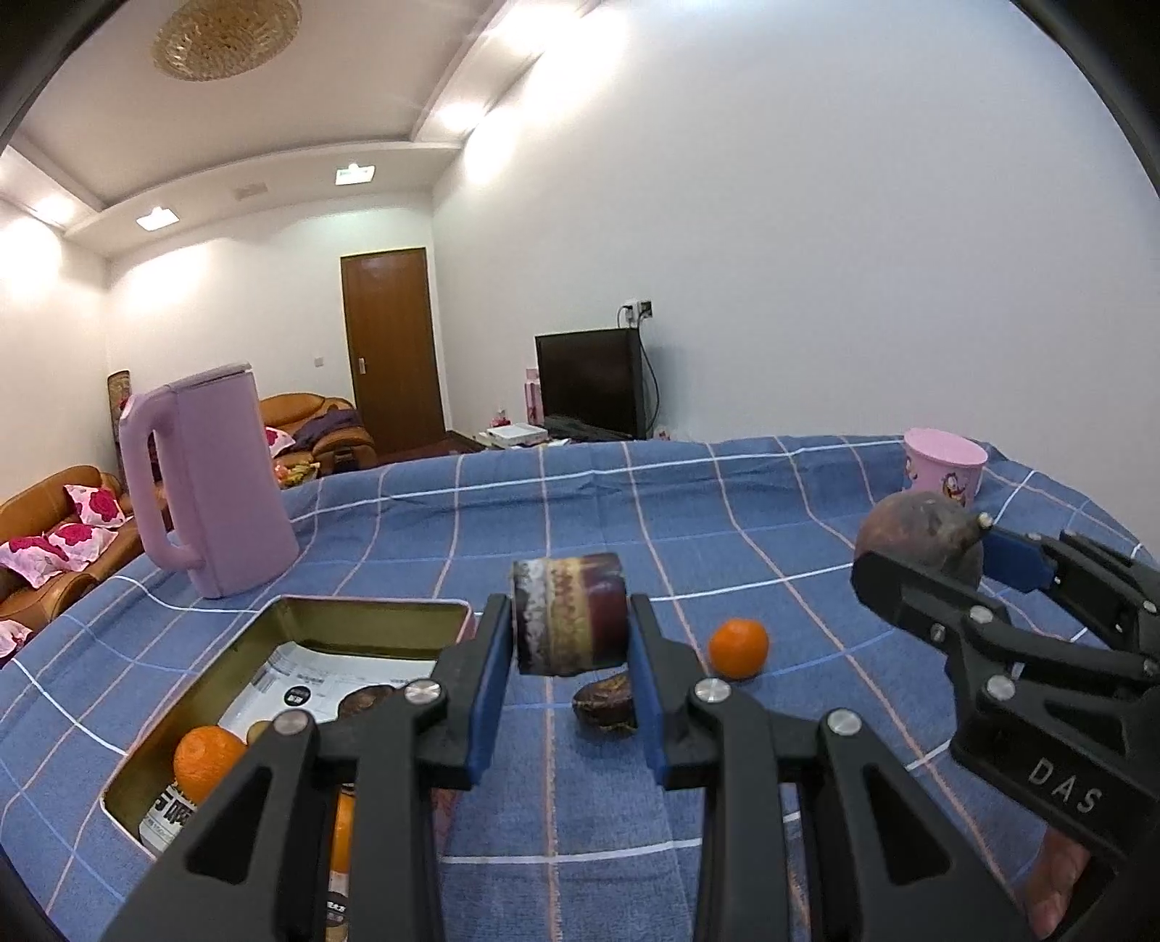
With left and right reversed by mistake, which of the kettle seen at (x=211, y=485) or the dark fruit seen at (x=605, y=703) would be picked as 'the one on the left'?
the dark fruit
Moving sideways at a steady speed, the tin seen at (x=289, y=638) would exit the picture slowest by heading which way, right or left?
right
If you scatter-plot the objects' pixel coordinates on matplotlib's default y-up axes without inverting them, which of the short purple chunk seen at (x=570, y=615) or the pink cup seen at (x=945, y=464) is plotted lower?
the pink cup
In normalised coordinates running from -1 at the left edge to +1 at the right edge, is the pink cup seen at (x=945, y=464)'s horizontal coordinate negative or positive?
positive
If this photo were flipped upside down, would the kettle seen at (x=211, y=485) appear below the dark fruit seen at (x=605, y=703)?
yes
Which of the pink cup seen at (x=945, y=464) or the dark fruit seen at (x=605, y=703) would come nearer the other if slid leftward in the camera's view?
the pink cup
